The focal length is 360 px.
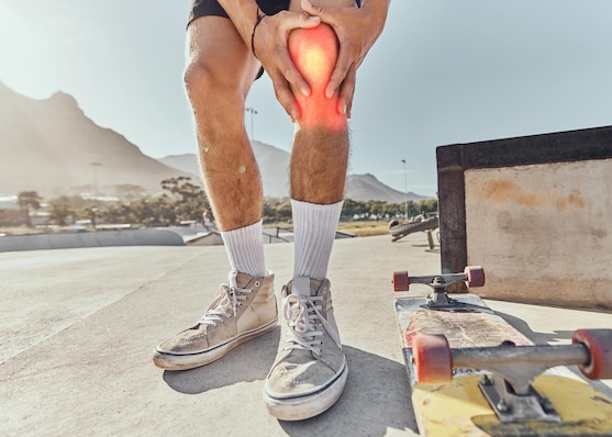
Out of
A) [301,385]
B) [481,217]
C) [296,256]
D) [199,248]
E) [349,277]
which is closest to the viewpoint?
[301,385]

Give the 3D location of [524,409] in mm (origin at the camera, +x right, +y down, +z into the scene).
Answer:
(387, 338, 624)

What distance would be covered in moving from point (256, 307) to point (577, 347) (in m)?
1.02

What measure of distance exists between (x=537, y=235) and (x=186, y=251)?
182 inches

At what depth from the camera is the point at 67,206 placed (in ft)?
153

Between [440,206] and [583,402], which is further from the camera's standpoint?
[440,206]

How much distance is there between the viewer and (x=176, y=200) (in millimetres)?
51280

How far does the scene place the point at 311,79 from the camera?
1.15 metres

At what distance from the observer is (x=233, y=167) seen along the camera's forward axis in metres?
1.44

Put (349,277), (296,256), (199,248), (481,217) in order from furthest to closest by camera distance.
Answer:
(199,248), (349,277), (481,217), (296,256)

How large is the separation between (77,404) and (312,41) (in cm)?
120

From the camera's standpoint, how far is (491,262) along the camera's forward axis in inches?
71.6

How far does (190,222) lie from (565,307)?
41.7 m

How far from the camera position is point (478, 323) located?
115 centimetres

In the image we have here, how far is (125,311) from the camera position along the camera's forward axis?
1855 millimetres

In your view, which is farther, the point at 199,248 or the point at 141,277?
the point at 199,248

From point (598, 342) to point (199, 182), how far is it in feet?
4.85

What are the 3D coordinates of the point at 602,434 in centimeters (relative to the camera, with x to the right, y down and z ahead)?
(48, 35, 57)

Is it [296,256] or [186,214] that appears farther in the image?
[186,214]

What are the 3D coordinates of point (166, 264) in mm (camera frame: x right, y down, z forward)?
(-1479, 487, 3892)

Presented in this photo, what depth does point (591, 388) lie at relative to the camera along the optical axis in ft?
2.32

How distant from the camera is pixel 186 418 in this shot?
2.74ft

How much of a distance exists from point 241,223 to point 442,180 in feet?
3.62
